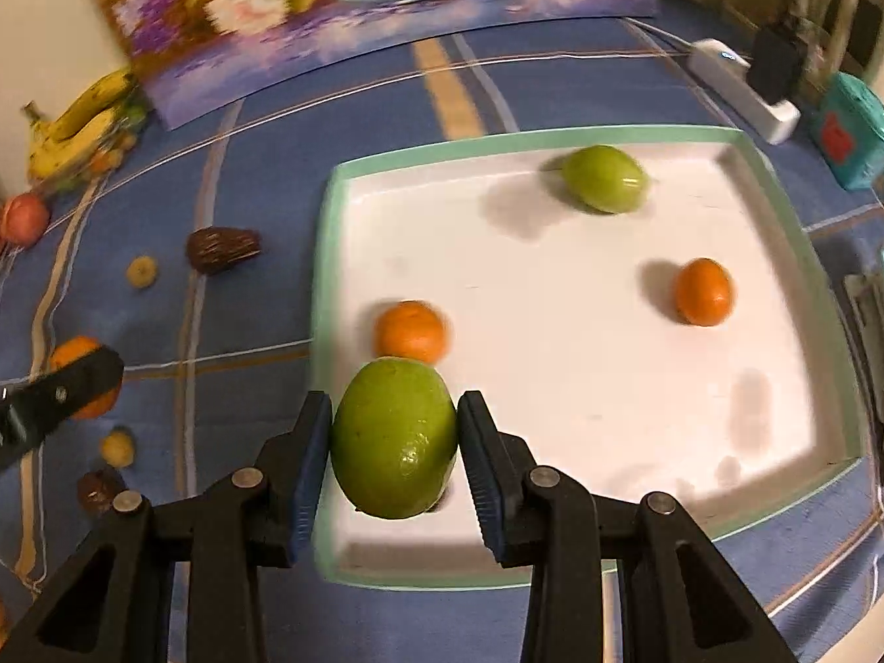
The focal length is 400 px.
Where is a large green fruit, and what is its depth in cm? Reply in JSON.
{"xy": [395, 436], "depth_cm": 9.4}
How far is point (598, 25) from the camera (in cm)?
30.7
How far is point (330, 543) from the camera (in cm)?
15.4
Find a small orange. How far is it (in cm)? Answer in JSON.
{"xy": [410, 332], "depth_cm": 17.9}
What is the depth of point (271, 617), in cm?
15.5
